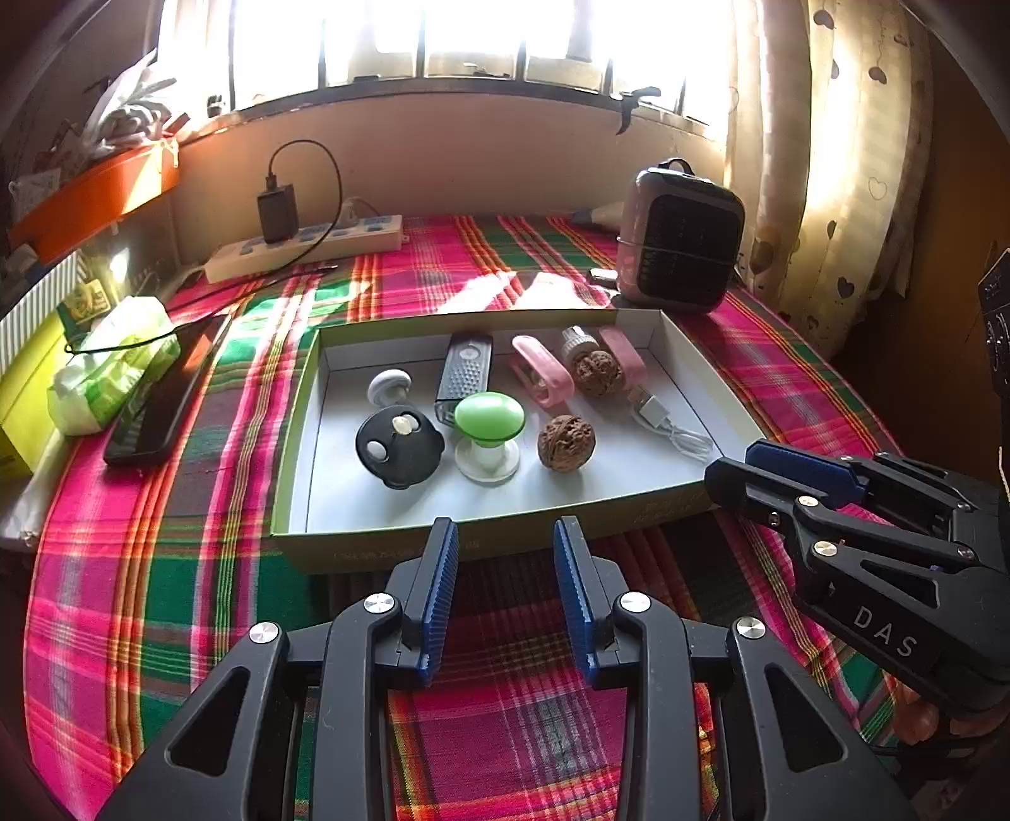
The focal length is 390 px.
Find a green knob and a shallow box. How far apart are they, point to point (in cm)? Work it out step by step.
Green knob: at (489, 417), depth ≈ 17.6 cm
Shallow box: at (334, 520), depth ≈ 16.6 cm
Gap in the image plane ≈ 8.7 cm
Depth gap = 17.6 - 16.6 = 1.0 cm
Straight-line distance = √(gap in the image plane² + depth gap²) = √(8.7² + 1.0²) = 8.8 cm
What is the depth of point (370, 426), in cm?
17.5
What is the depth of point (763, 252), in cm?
40.0
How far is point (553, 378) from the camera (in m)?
0.217
